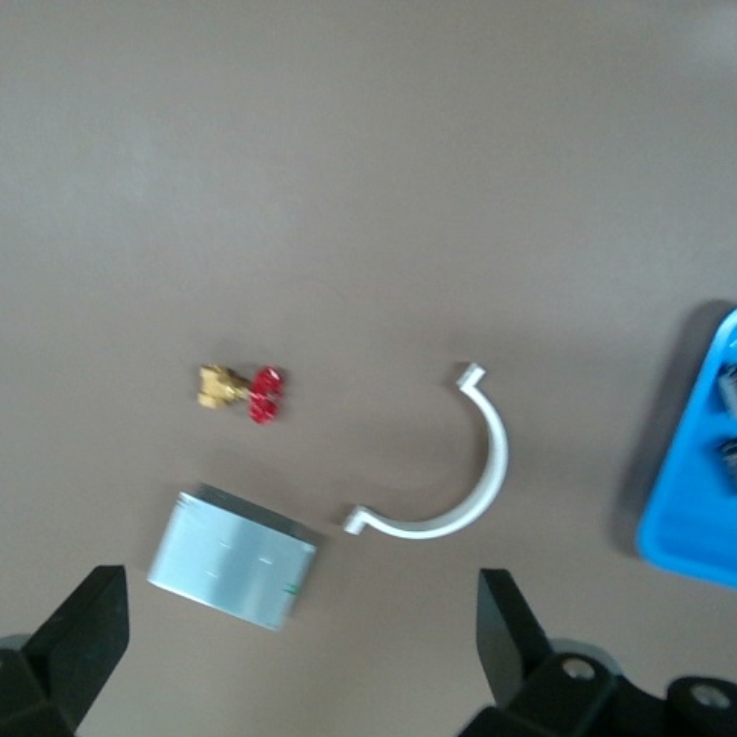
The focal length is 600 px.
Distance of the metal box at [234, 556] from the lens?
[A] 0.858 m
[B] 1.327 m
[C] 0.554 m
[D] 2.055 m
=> [C]
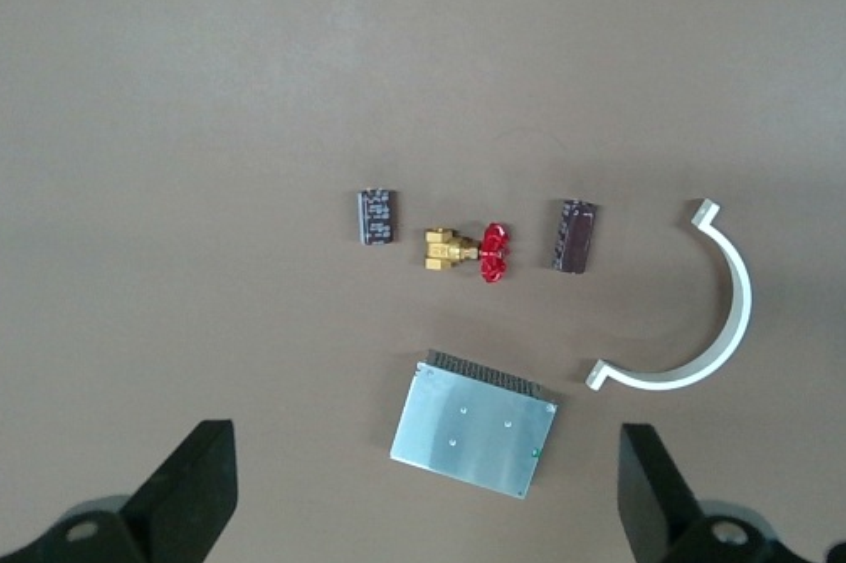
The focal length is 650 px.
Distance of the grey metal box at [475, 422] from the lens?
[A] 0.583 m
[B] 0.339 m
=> [A]
